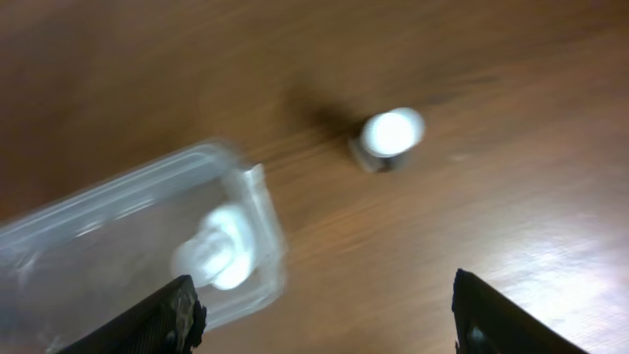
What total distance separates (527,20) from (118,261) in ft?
1.653

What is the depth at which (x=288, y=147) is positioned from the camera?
33.9cm

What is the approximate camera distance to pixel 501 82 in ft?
1.059

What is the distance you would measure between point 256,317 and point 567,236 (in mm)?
327

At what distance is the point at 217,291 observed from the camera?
0.342 meters

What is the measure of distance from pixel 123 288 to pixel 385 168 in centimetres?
31.5

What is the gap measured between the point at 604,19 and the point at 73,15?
56.9cm

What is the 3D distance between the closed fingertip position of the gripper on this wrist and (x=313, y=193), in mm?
241

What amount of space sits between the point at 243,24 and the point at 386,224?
0.868ft

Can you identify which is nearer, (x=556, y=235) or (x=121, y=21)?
(x=556, y=235)

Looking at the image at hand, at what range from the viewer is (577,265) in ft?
1.027

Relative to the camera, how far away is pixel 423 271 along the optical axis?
1.065 feet

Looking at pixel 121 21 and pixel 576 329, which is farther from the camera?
pixel 121 21

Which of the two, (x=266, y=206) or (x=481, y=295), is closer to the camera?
(x=481, y=295)

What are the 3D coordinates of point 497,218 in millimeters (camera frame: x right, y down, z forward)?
(188, 43, 320)

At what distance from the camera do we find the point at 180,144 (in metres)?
0.349

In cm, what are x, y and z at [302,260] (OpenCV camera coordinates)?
(-1.0, 8.8, 33.5)

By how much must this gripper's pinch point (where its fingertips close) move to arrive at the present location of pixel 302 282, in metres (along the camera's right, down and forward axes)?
(-0.010, 0.077, 0.239)

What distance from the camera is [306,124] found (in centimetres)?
33.8

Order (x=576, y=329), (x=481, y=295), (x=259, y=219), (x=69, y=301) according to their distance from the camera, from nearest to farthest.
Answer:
(x=481, y=295) < (x=259, y=219) < (x=576, y=329) < (x=69, y=301)

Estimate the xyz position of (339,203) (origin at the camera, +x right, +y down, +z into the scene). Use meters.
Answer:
(0.029, 0.028, 0.333)

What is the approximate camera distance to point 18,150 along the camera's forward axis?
14.36 inches

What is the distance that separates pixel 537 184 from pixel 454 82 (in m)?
0.132

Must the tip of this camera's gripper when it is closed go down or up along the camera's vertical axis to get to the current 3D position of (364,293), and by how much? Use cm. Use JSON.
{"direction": "down", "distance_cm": 8.7}

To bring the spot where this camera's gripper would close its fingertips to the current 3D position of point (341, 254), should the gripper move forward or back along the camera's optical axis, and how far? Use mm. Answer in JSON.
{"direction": "forward", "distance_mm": 237}

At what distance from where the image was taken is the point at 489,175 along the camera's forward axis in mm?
322

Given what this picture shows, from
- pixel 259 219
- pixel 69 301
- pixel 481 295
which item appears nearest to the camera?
pixel 481 295
